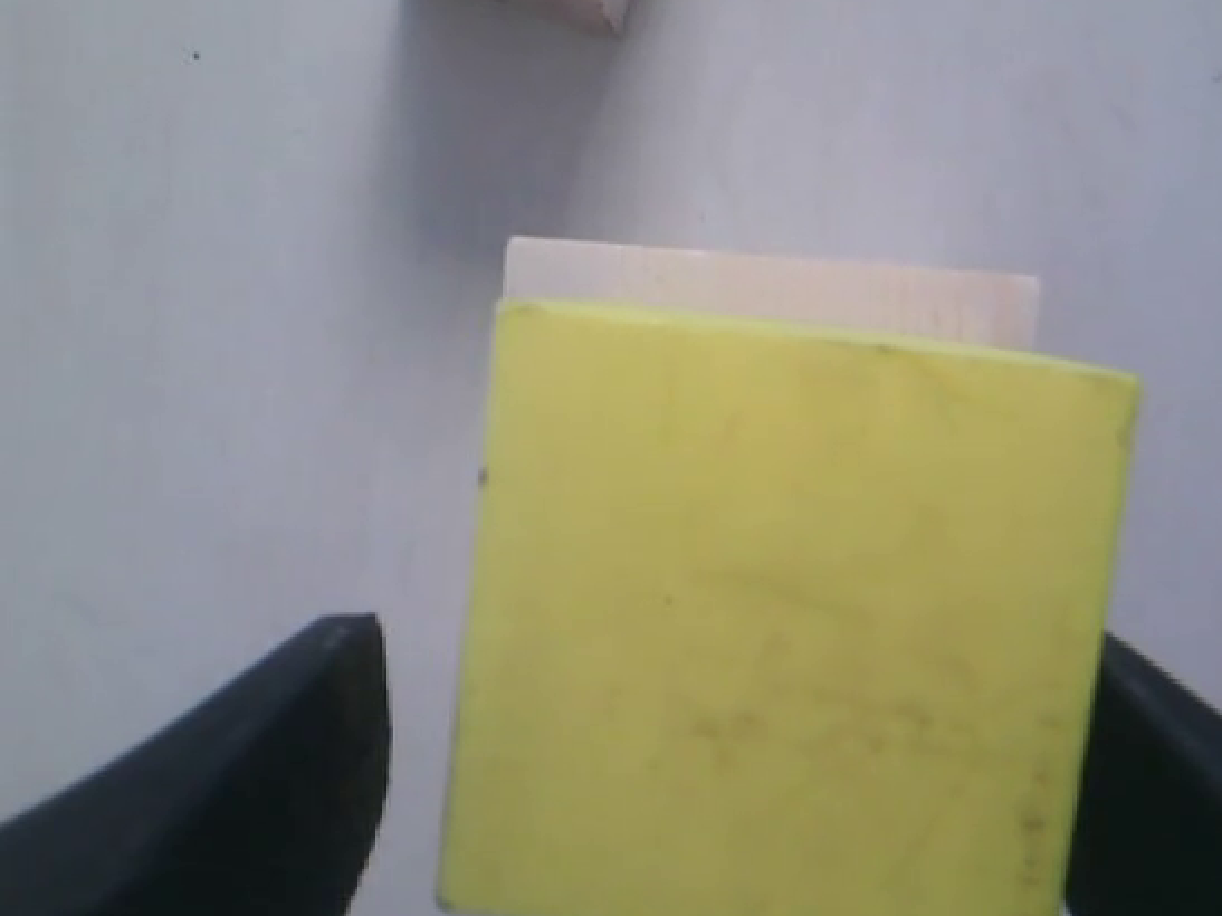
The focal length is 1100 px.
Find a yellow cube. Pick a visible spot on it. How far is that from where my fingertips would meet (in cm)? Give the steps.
Where the fingertips would meet: pixel (726, 701), depth ≈ 12.0 cm
Yellow cube: pixel (783, 637), depth ≈ 10.3 cm
Ahead = object depth − fingertip depth = 10.3 − 12.0 = -1.7 cm
Right of the fingertips ≈ 0.5 cm
Down from the fingertips ≈ -1.0 cm
Distance = √(ahead² + right² + down²) = √((-1.7)² + 0.5² + (-1.0)²) = 2.0 cm
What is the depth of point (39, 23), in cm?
24.1
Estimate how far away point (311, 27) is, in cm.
23.7
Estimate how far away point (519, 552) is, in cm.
10.4
